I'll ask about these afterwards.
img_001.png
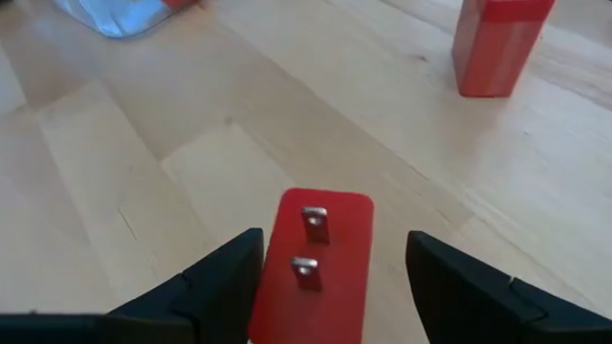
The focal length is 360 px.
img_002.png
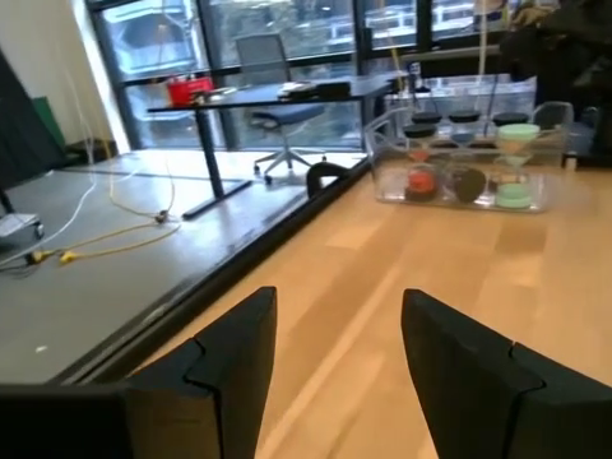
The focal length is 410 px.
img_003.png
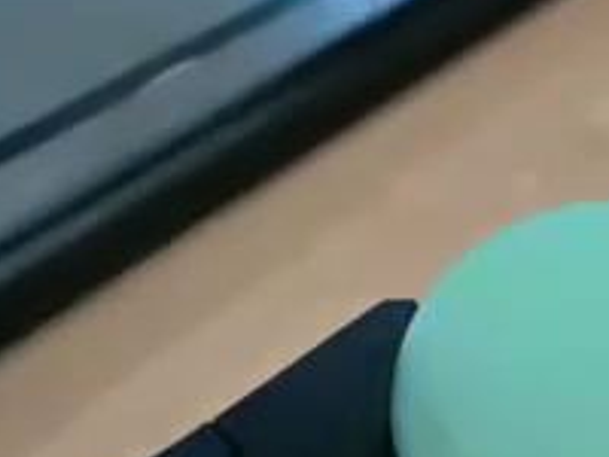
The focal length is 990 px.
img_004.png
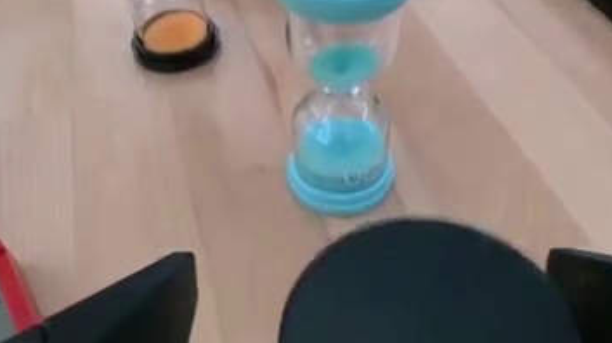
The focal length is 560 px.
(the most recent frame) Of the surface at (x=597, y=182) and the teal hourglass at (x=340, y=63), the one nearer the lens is the teal hourglass at (x=340, y=63).
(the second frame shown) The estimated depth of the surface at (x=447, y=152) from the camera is 546 mm.
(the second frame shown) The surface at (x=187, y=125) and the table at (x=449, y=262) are 4399 mm apart.
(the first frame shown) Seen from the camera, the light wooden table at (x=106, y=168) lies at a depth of 199 mm.
